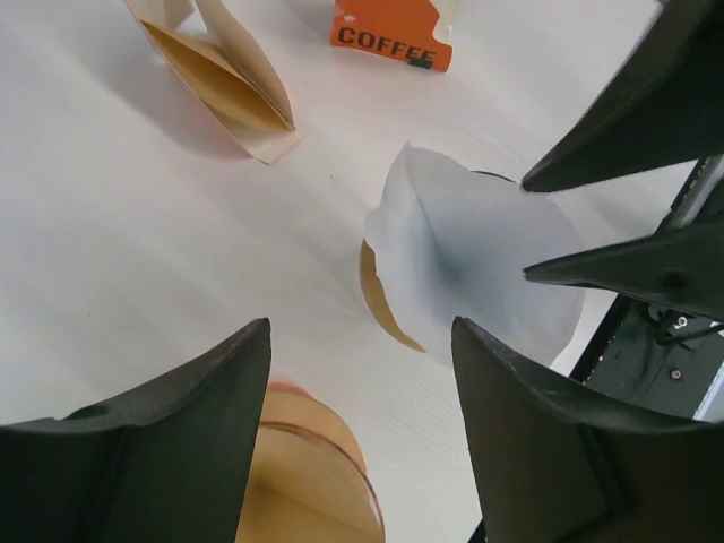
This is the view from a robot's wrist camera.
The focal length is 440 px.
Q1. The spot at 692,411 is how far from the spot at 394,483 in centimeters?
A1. 32.4 cm

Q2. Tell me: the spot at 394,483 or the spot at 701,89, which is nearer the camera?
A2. the spot at 701,89

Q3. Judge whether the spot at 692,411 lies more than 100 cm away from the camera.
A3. no

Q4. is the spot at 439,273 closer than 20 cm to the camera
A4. no

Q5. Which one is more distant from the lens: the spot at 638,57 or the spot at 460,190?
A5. the spot at 460,190

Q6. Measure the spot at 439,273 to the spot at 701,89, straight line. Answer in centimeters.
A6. 16.1 cm

